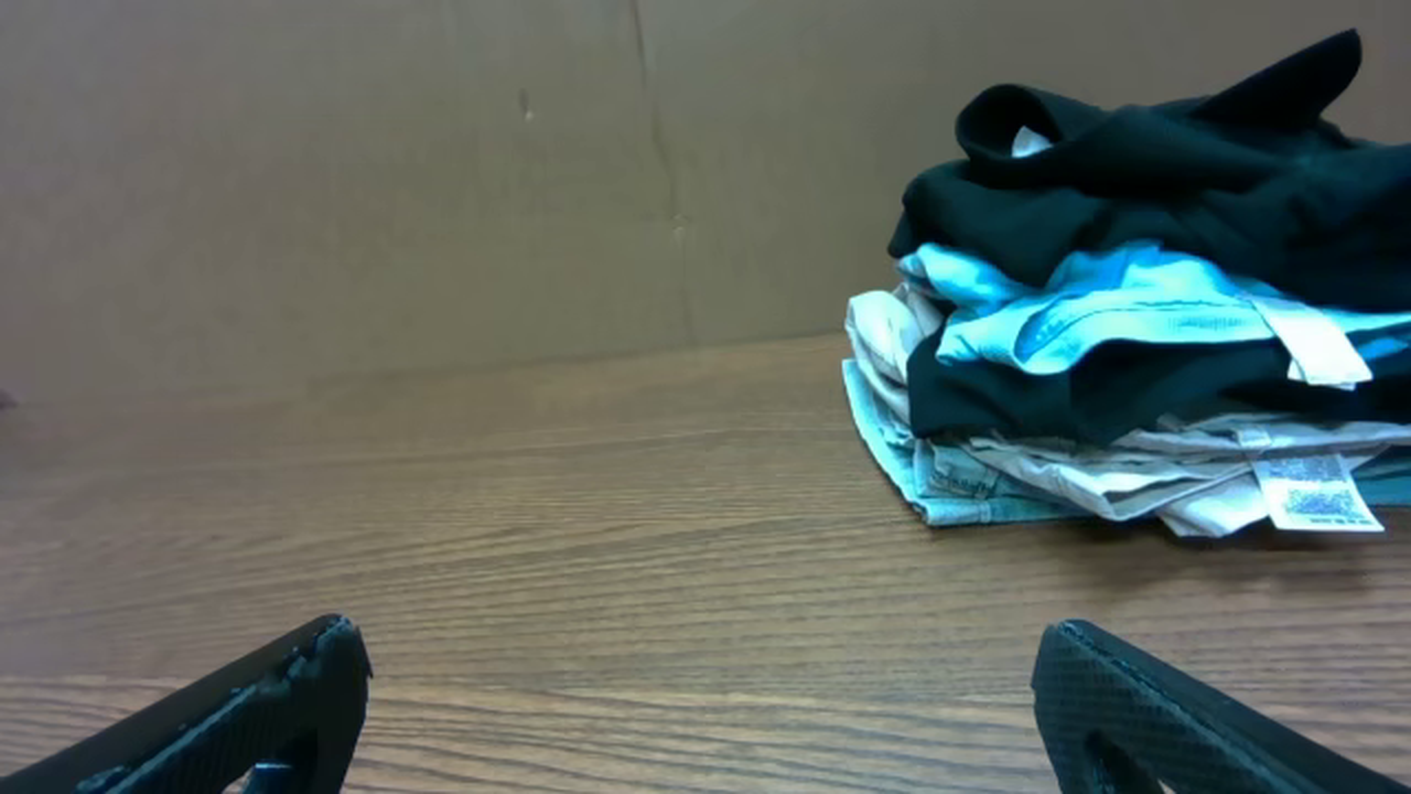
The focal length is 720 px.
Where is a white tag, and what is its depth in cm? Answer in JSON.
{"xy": [1306, 484], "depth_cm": 30.0}
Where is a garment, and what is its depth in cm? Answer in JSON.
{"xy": [1138, 294], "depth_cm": 30.3}
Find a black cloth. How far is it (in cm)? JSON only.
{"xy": [1226, 177], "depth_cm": 30.1}
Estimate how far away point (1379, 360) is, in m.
0.290
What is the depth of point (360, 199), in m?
0.617
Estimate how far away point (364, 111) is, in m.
0.575
